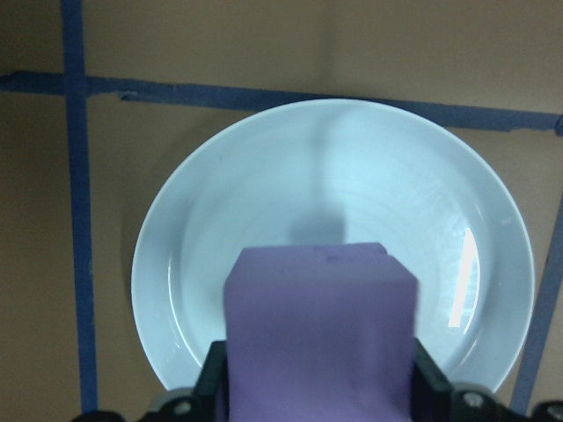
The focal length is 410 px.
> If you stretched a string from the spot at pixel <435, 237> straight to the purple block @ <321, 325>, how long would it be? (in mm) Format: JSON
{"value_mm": 103}
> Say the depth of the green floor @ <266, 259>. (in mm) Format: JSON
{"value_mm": null}
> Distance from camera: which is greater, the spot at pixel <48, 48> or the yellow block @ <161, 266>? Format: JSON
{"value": null}
